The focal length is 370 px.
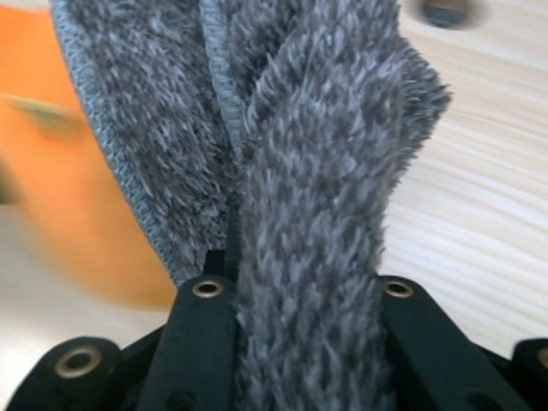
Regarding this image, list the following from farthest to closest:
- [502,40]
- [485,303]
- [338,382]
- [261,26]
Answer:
[502,40] > [485,303] > [261,26] > [338,382]

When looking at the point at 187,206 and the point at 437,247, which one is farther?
the point at 437,247

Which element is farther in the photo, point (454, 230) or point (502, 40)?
point (502, 40)

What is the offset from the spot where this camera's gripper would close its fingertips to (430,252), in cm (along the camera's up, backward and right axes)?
(-1.9, -9.2, 8.2)

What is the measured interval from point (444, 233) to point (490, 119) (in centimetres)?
9.0

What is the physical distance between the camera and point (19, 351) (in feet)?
0.59

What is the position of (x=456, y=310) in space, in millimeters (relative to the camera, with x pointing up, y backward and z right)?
(-53, -191, 91)

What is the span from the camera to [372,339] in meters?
0.07

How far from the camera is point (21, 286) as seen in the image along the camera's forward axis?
19.5cm

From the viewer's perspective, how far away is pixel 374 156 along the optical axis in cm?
7.4

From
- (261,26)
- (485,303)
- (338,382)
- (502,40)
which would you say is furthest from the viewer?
(502,40)

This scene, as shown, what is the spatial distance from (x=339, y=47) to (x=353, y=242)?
0.04 metres

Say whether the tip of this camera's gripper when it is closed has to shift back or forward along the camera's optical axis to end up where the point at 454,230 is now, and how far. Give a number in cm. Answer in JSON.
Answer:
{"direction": "forward", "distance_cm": 9.8}

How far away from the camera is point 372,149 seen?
74mm

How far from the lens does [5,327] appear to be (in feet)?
0.61

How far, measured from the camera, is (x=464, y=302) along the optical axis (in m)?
0.19

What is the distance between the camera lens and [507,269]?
0.20 m

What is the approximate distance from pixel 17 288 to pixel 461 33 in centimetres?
33.6

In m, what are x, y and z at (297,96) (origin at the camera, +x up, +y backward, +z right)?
(0.023, -0.080, 0.005)

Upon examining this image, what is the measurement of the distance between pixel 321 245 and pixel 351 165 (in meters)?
0.02

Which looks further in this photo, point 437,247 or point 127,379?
point 437,247

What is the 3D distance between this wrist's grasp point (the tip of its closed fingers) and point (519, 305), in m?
0.15

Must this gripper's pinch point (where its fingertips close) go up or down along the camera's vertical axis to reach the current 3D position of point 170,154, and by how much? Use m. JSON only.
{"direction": "up", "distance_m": 0.019}

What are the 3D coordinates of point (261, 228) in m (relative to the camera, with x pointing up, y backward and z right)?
(-0.004, -0.072, -0.003)

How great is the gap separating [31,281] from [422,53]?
290mm

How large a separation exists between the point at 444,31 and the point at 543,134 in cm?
10.2

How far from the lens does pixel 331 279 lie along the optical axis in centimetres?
6.7
